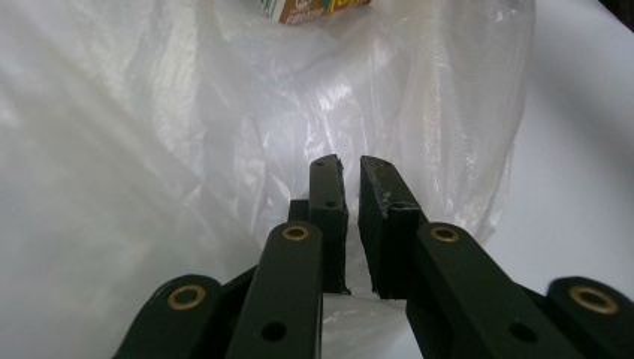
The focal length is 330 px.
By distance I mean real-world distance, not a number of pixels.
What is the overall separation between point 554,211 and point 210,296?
0.554 feet

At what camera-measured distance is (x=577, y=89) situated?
0.211 metres

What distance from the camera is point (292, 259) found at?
0.065m

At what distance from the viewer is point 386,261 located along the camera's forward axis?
80 mm

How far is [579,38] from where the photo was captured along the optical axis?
242mm

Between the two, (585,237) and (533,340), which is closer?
(533,340)

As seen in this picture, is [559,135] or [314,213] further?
[559,135]

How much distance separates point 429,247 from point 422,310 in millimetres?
16

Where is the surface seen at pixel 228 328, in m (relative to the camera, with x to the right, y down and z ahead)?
(-0.017, 0.028, 0.062)

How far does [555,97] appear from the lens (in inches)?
7.76

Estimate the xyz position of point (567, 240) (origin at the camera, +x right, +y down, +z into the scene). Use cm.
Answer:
(12.0, 2.9, 15.4)

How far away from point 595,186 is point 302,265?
19.1 centimetres

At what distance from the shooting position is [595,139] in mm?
194

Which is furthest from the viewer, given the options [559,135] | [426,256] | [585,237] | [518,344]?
[559,135]

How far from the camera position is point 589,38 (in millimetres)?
248

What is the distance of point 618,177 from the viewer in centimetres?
18.5

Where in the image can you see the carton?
(307, 6)
